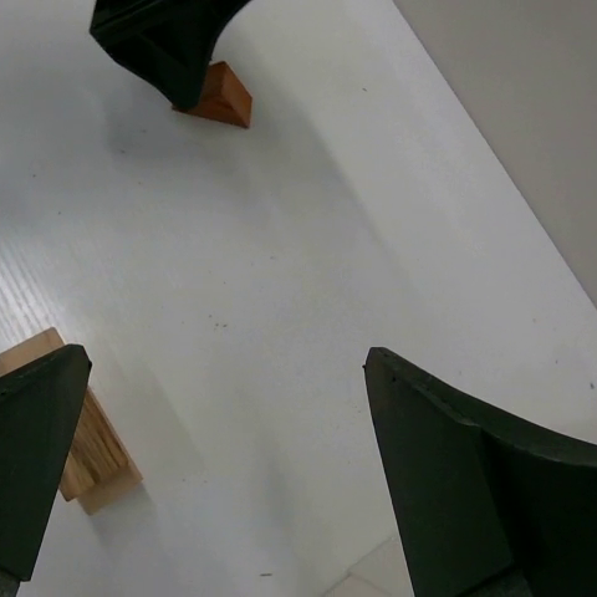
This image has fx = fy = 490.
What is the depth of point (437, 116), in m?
0.423
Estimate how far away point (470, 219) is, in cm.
40.1
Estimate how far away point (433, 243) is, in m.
0.384
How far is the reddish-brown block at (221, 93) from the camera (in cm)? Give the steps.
True size ≈ 3.8 cm
Endpoints: (215, 119), (228, 65)
Size in the image = √((228 - 215)² + (119 - 65)²) = 56 px
Distance = focal length × true size / size in the image = 490 × 3.8 / 56 = 33.2 cm
